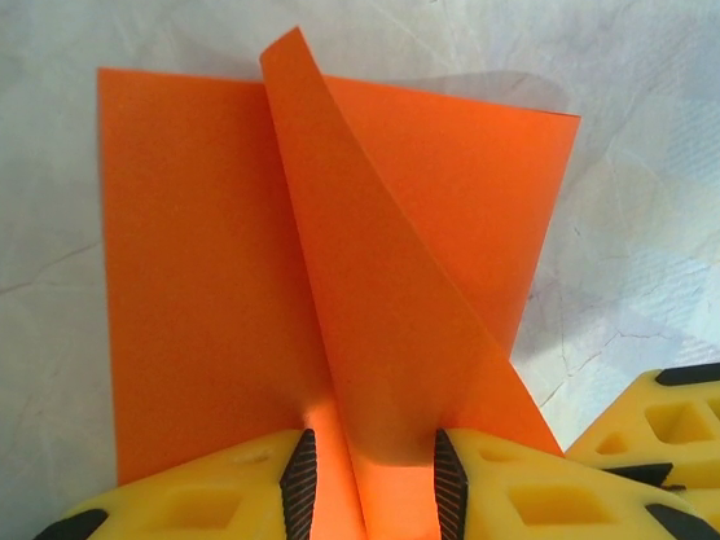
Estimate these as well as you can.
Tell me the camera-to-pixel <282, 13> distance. 6.1 centimetres.
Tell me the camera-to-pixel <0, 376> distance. 5.6 centimetres.
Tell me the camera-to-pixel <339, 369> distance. 8.5 centimetres.
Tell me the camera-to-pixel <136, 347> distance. 6.5 centimetres.
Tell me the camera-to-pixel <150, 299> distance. 6.4 centimetres.
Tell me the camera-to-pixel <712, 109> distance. 17.5 centimetres.
